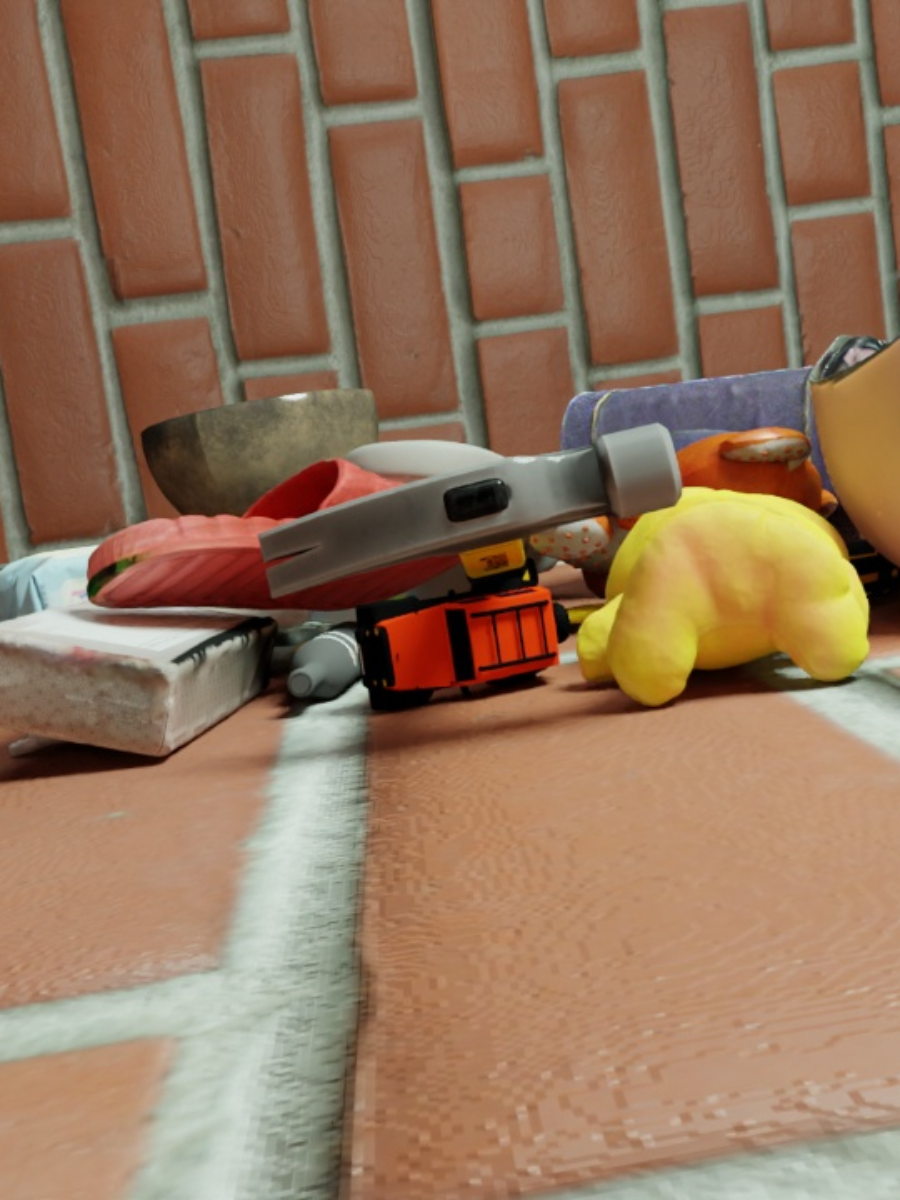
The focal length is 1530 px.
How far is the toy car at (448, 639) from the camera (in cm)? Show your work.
Edges: (359, 654), (564, 624)
True span ≈ 9.7 cm
Apparent span = √((564 − 359)² + (654 − 624)²) = 207 px
Distance = focal length × true span / apparent span = 1530 × 9.7 / 207 = 71.7 cm
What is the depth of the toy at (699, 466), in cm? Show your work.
Edges: (530, 543), (810, 446)
True span ≈ 17.9 cm
Apparent span = √((810 − 530)² + (543 − 446)²) = 296 px
Distance = focal length × true span / apparent span = 1530 × 17.9 / 296 = 92.5 cm
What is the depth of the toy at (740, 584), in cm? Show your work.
Edges: (582, 622), (869, 622)
True span ≈ 13.5 cm
Apparent span = 869 − 582 = 287 px
Distance = focal length × true span / apparent span = 1530 × 13.5 / 287 = 72.0 cm
